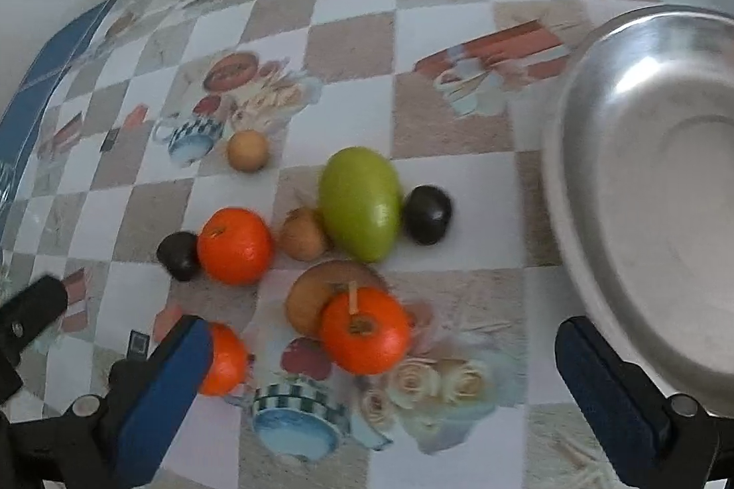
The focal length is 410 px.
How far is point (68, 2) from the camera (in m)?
0.505
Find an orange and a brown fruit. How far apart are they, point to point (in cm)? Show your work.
Orange: pixel (234, 245), depth ≈ 18.5 cm
Brown fruit: pixel (304, 239), depth ≈ 18.8 cm
Offset in the image plane ≈ 3.4 cm
Depth offset = 18.8 - 18.5 = 0.3 cm
Distance = √(offset in the image plane² + depth offset²) = √(3.4² + 0.3²) = 3.4 cm
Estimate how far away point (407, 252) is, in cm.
19.4
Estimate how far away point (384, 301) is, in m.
0.161
